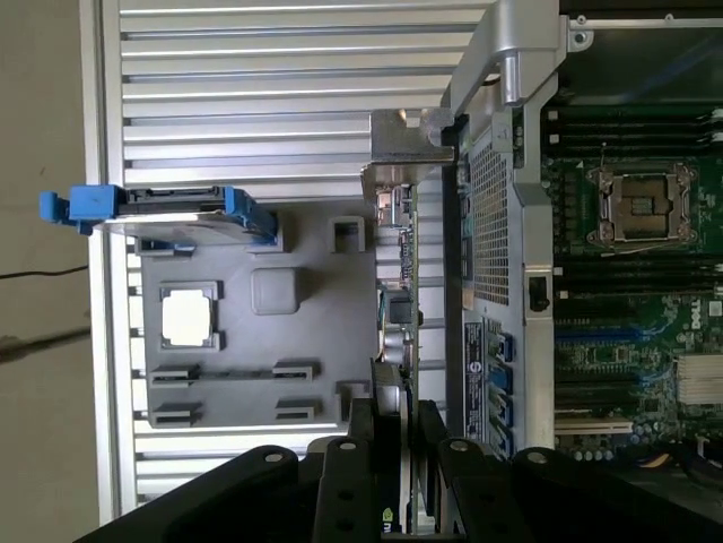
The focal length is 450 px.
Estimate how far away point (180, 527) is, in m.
0.082
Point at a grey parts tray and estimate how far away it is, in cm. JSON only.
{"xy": [282, 308], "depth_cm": 27.8}
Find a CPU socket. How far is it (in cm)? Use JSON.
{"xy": [644, 215], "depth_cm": 39.7}
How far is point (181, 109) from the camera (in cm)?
41.7
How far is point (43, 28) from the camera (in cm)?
123.1
